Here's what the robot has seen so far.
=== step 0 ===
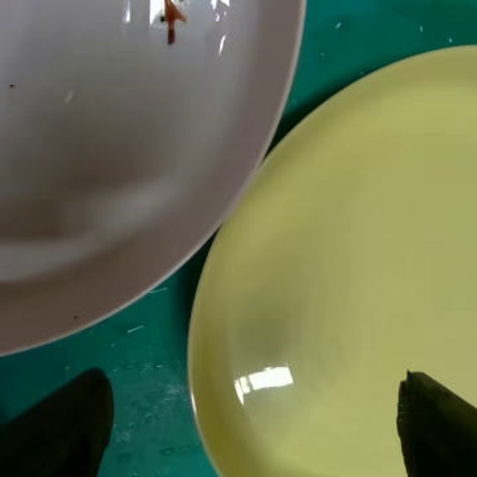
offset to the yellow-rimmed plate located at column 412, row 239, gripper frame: Right: 57 mm, up: 4 mm and forward: 70 mm
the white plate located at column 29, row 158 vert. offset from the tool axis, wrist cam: Up: 40 mm
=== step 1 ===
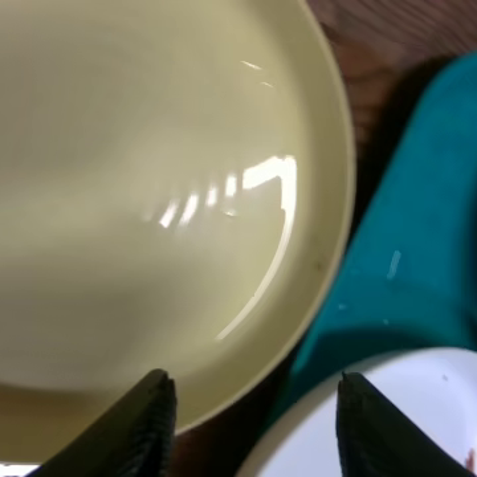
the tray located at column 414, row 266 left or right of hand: Right
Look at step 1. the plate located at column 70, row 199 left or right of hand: Left
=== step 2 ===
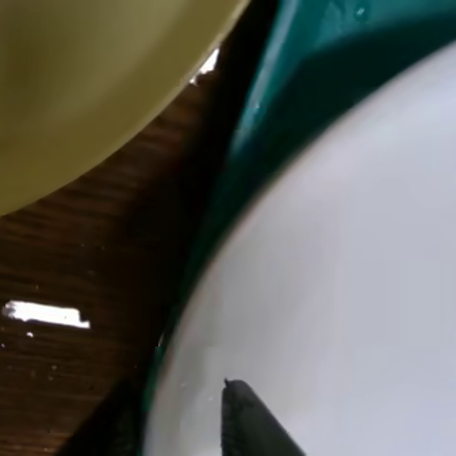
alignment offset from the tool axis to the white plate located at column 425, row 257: Right: 70 mm and up: 14 mm
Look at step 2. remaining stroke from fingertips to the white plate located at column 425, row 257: 40 mm
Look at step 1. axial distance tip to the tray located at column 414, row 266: 104 mm
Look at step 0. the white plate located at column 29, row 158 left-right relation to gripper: Left
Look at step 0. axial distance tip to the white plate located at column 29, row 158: 47 mm
